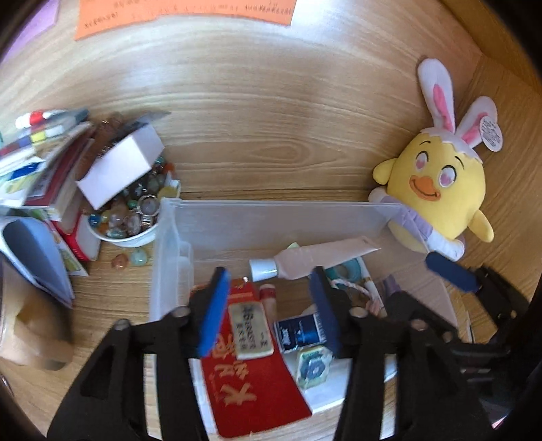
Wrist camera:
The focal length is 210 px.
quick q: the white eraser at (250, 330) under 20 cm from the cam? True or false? true
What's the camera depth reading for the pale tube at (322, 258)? 20.8 cm
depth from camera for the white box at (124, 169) 13.2 cm
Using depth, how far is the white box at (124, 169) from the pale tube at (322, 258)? 20.0 cm
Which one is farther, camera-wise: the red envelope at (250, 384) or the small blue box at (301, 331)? the small blue box
